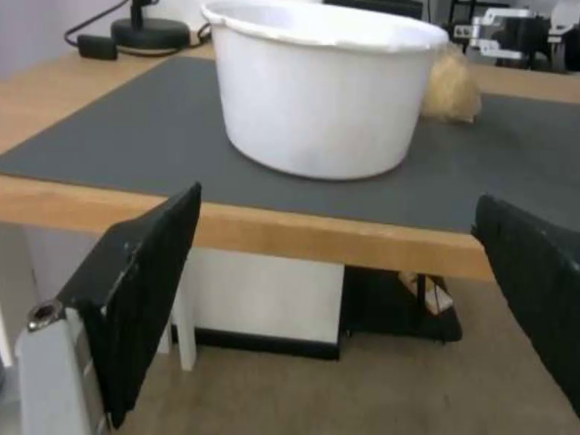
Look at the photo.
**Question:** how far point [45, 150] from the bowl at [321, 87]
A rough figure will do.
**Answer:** 0.25 m.

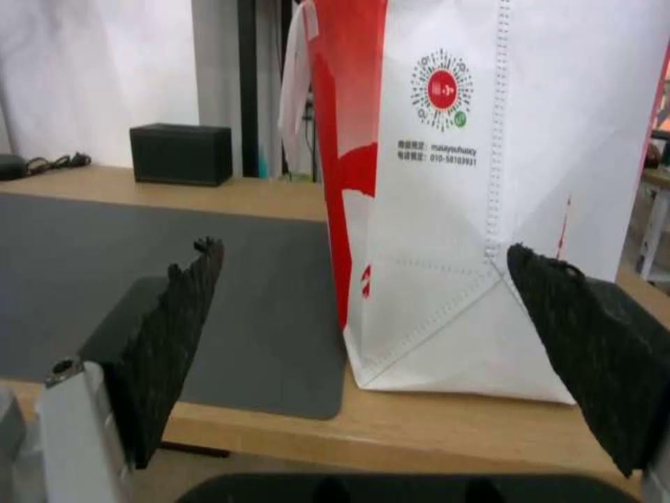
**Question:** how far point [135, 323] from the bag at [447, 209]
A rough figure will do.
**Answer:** 0.23 m.

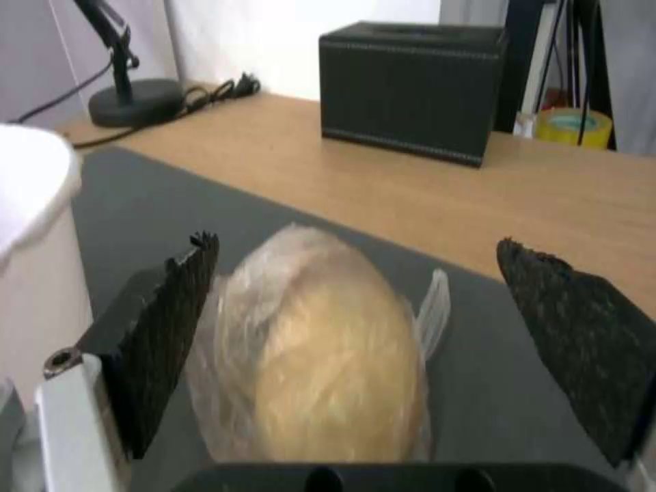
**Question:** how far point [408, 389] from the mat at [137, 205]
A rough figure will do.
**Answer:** 0.31 m.

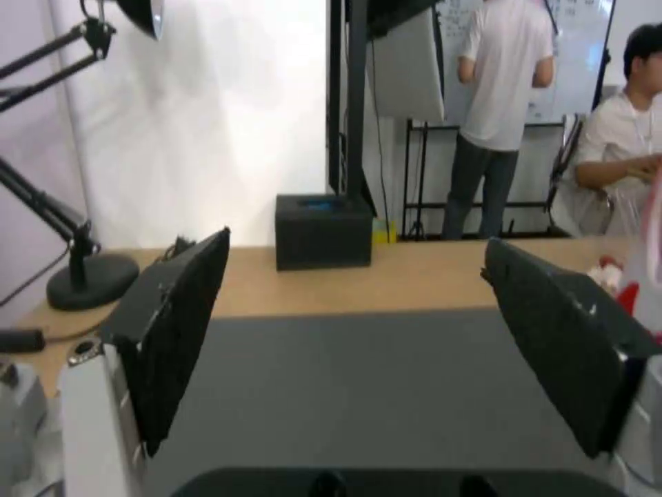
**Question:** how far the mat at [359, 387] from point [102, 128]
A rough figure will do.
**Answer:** 0.70 m.

